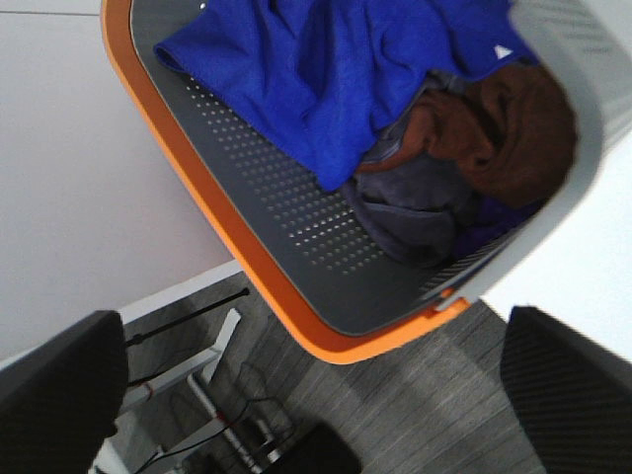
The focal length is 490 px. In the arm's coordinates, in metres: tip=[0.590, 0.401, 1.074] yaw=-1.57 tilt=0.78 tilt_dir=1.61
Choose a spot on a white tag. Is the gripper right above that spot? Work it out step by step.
White tag: pixel (503, 51)
Spot straight below the gripper: (540, 202)
Gap right in the image ≈ -0.101 m
Gap up in the image ≈ 0.052 m
Image right, in the arm's axes = (cos(yaw), sin(yaw)) = (cos(-1.57), sin(-1.57)) = (0.001, -1.000)
Image up, in the arm's axes = (-sin(yaw), cos(yaw)) = (1.000, 0.001)
Move = gap right × image right + gap up × image up = -0.101 × (0.001, -1.000) + 0.052 × (1.000, 0.001) = (0.052, 0.101) m
Target = tip + move = (0.590, 0.401) + (0.052, 0.101) = (0.642, 0.502) m
Distance to move = √(0.052² + 0.101²) = 0.114 m
Lined up (within 0.02 m)? 0.114 ≥ 0.02, so no
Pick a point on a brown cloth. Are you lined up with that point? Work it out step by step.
Brown cloth: pixel (494, 129)
Spot straight below the gripper: (540, 202)
Gap right in the image ≈ -0.094 m
Gap up in the image ≈ -0.005 m (as if seen from straight overhead; perspective puts the point's pixel above the landing spot)
Image right, in the arm's axes = (cos(yaw), sin(yaw)) = (cos(-1.57), sin(-1.57)) = (0.001, -1.000)
Image up, in the arm's axes = (-sin(yaw), cos(yaw)) = (1.000, 0.001)
Move = gap right × image right + gap up × image up = -0.094 × (0.001, -1.000) + (-0.005) × (1.000, 0.001) = (-0.005, 0.094) m
Target = tip + move = (0.590, 0.401) + (-0.005, 0.094) = (0.585, 0.495) m
Distance to move = √((-0.005)² + 0.094²) = 0.094 m
Lined up (within 0.02 m)? 0.094 ≥ 0.02, so no
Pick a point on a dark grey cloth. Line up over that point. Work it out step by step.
Dark grey cloth: pixel (415, 207)
Spot straight below the gripper: (540, 202)
Gap right in the image ≈ -0.137 m
Gap up in the image ≈ -0.075 m
Image right, in the arm's axes = (cos(yaw), sin(yaw)) = (cos(-1.57), sin(-1.57)) = (0.001, -1.000)
Image up, in the arm's axes = (-sin(yaw), cos(yaw)) = (1.000, 0.001)
Move = gap right × image right + gap up × image up = -0.137 × (0.001, -1.000) + (-0.075) × (1.000, 0.001) = (-0.075, 0.137) m
Target = tip + move = (0.590, 0.401) + (-0.075, 0.137) = (0.515, 0.538) m
Distance to move = √((-0.075)² + 0.137²) = 0.156 m
Lined up before moving (within 0.02 m)? 0.156 ≥ 0.02, so no
